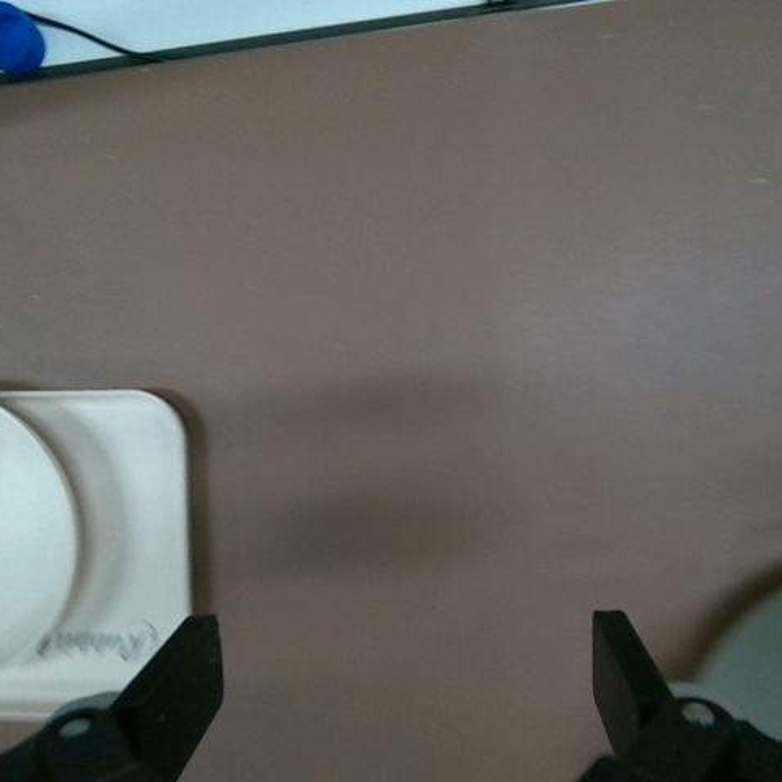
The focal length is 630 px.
How big is the sideways gap from the hand to the plate at (0, 538), and which way? (Unit: cm) Digits only. Positive means right. -> -29.3
Report the distance the plate at (0, 538) lies ahead of the fingertips along the gripper's heading. (Unit: cm) Digits only. -> 25.9
